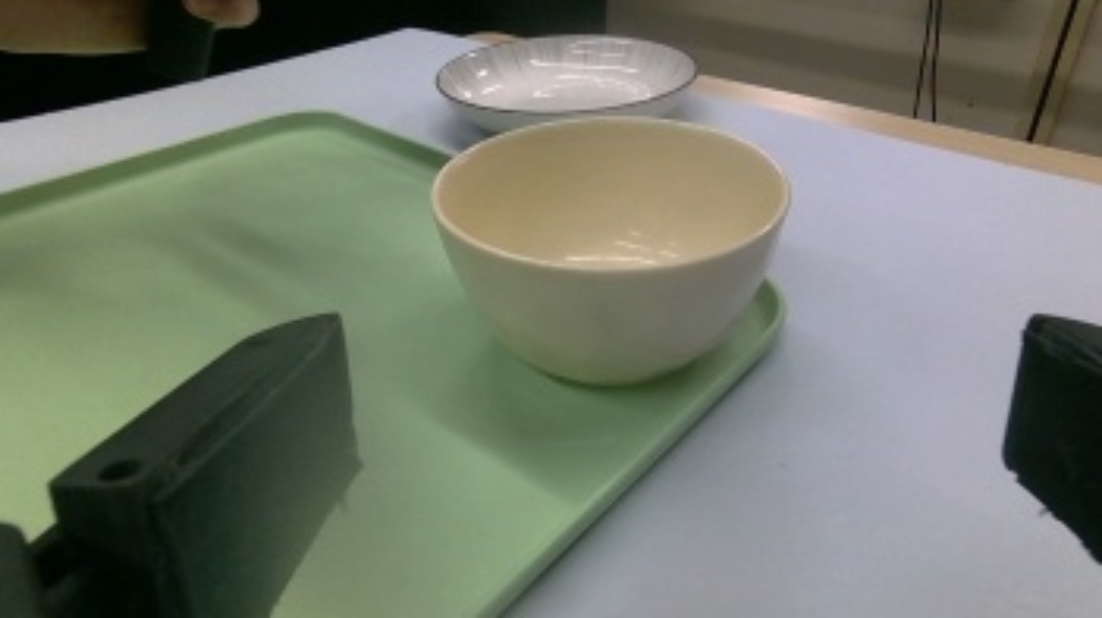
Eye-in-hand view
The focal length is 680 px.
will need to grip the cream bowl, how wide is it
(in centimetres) about 10.3 cm
